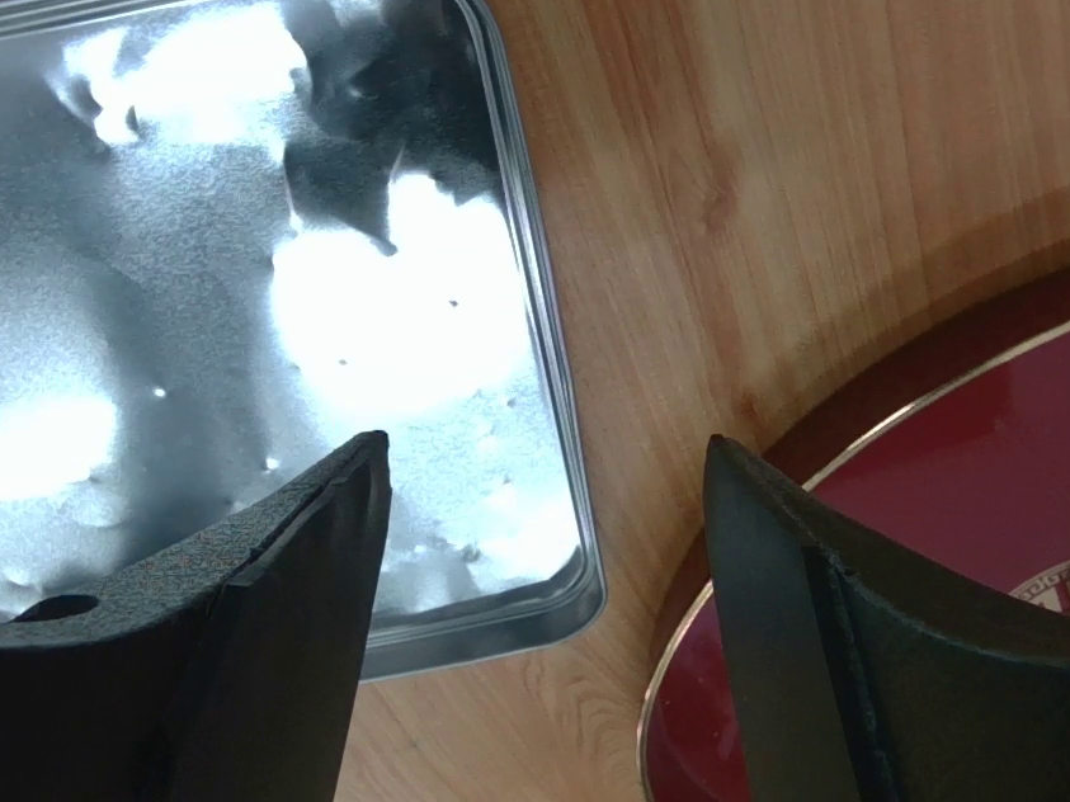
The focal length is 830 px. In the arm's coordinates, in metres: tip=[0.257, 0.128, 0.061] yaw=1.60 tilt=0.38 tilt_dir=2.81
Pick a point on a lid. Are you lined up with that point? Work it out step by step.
Lid: pixel (107, 269)
Spot straight below the gripper: (519, 330)
Error right in the picture ≈ -0.087 m
Error up in the picture ≈ 0.020 m
Picture right, in the arm's axes = (cos(yaw), sin(yaw)) = (cos(1.60), sin(1.60)) = (-0.029, 1.000)
Picture up, in the arm's axes = (-sin(yaw), cos(yaw)) = (-1.000, -0.029)
Move = error right · picture right + error up · picture up = -0.087 · (-0.029, 1.000) + 0.020 · (-1.000, -0.029) = (-0.017, -0.088) m
Target = tip + move = (0.257, 0.128) + (-0.017, -0.088) = (0.240, 0.040) m
Length of the move = √((-0.017)² + (-0.088)²) = 0.090 m
Lined up (within 0.02 m)? 0.090 ≥ 0.02, so no
